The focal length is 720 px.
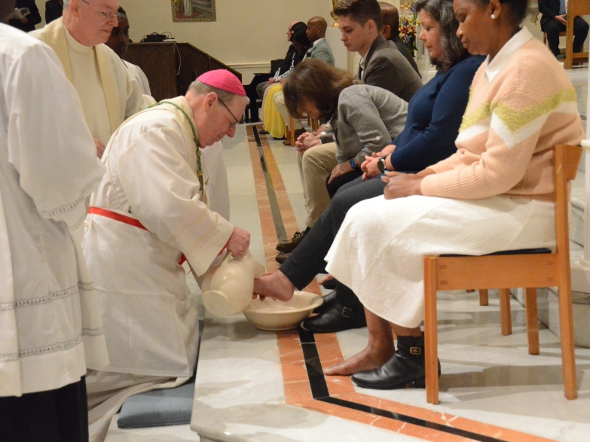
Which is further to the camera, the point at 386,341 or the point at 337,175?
the point at 337,175

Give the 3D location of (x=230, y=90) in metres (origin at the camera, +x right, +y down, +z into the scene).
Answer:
(-0.26, -0.53, 2.93)

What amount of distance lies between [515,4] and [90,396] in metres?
2.15

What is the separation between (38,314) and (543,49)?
5.53 feet

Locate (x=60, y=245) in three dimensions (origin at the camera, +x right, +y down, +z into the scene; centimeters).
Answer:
(-60, 6, 185)

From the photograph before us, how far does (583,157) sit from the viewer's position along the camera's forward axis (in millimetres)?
3522

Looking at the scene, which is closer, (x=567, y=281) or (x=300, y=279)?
(x=567, y=281)

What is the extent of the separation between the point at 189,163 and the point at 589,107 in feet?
5.21

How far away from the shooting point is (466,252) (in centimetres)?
231

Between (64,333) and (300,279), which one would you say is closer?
(64,333)

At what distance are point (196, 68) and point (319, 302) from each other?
8.94 metres

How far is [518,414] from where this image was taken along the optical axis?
230 cm

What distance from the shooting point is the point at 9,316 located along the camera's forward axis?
1.73 meters

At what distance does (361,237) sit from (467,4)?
84cm

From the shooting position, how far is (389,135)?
3494 mm

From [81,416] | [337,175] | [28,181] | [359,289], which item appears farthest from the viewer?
[337,175]

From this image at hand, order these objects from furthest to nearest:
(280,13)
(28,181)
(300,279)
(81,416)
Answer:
(280,13)
(300,279)
(81,416)
(28,181)

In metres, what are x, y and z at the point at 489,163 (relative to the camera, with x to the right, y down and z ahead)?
(0.61, -0.18, 2.25)

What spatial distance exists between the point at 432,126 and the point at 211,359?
1.30 meters

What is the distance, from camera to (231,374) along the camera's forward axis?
281 cm

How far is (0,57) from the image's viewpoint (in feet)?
5.51

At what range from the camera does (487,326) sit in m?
3.10

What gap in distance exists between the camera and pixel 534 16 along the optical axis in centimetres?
935
